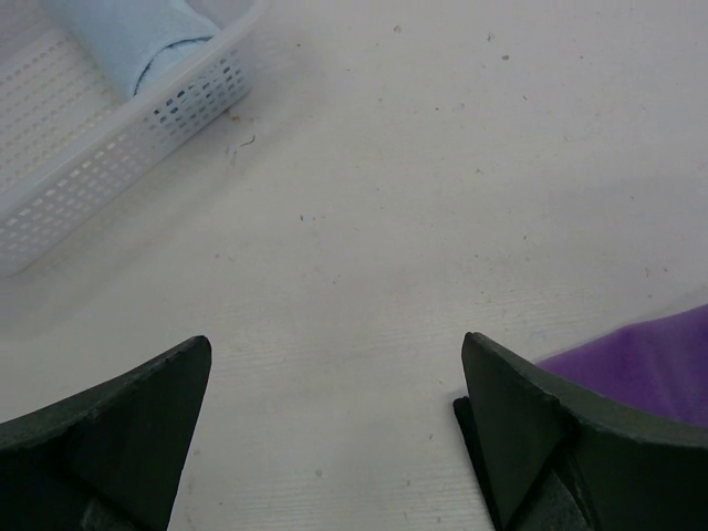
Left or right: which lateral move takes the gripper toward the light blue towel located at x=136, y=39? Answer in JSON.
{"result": "left"}

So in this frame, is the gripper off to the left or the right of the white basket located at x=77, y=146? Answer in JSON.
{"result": "right"}

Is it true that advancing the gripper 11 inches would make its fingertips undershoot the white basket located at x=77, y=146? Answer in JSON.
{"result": false}

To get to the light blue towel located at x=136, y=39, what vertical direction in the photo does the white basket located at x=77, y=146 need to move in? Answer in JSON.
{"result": "up"}

